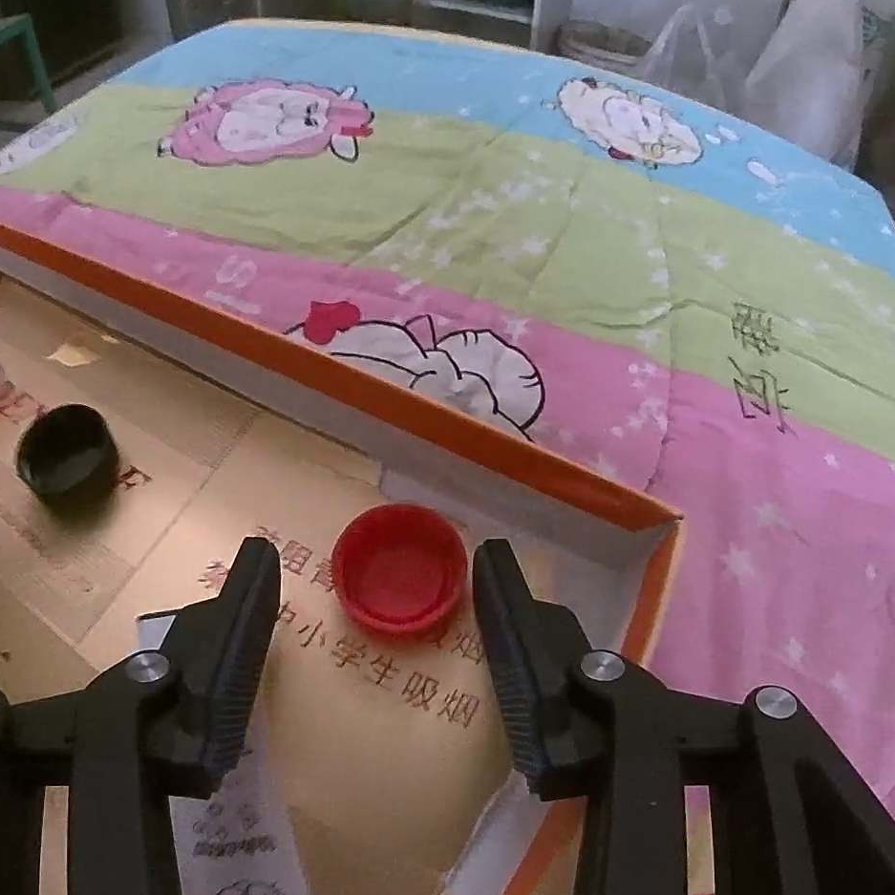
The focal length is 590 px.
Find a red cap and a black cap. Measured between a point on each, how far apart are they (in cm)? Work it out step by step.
Red cap: pixel (399, 584), depth: about 13.3 cm
Black cap: pixel (68, 459), depth: about 14.8 cm
Difference in the image plane: about 9.5 cm
Depth difference = 14.8 - 13.3 = 1.5 cm
Straight-line distance = sqrt(difference in the image plane^2 + depth difference^2) = sqrt(9.5^2 + 1.5^2) = 9.6 cm
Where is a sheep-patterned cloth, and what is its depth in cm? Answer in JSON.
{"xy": [488, 206], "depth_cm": 23.0}
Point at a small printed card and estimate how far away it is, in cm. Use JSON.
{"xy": [249, 884], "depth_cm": 8.4}
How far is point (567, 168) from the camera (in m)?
0.251
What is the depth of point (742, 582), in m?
0.135
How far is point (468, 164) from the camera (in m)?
0.251
